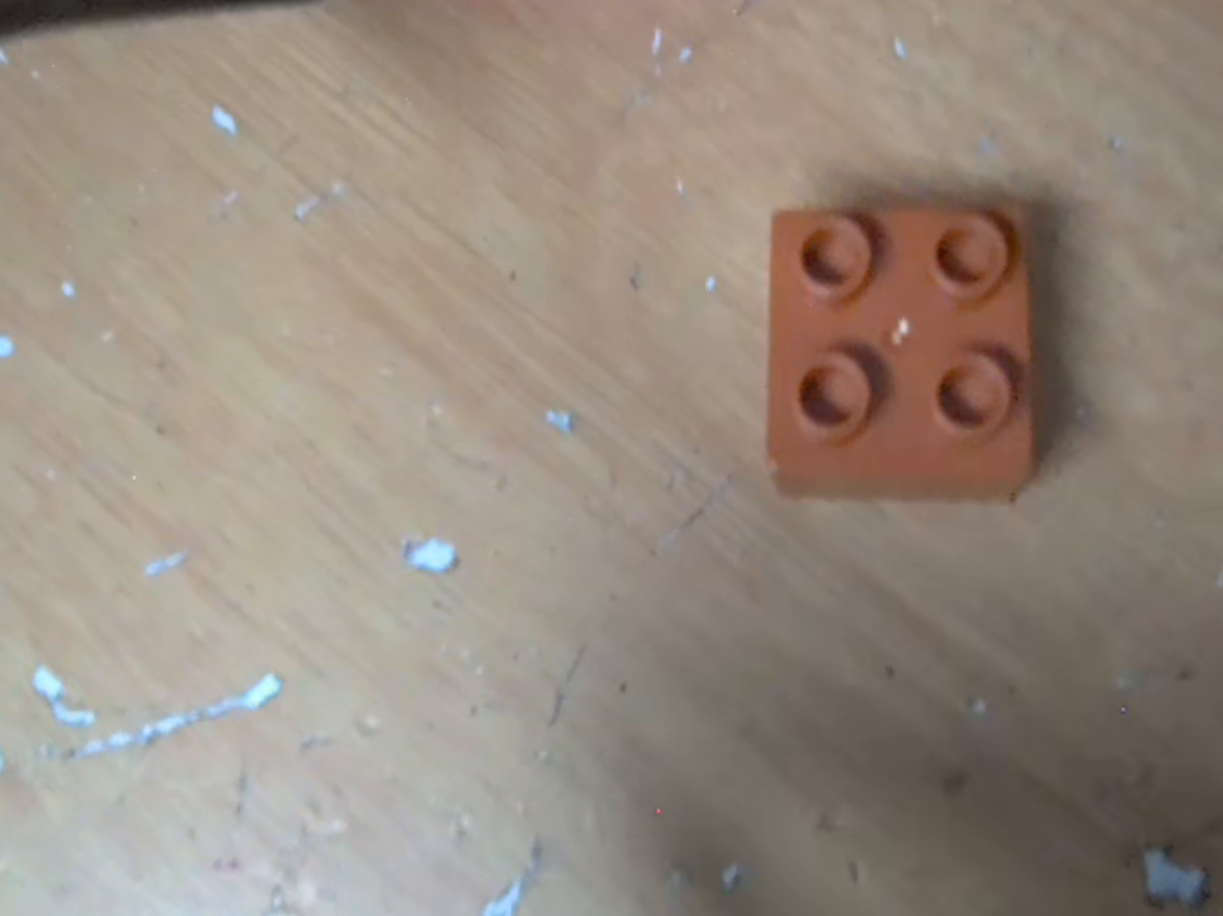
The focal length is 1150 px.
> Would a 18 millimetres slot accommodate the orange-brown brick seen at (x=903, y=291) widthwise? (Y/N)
N.
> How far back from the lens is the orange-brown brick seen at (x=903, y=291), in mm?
Maybe 141 millimetres.
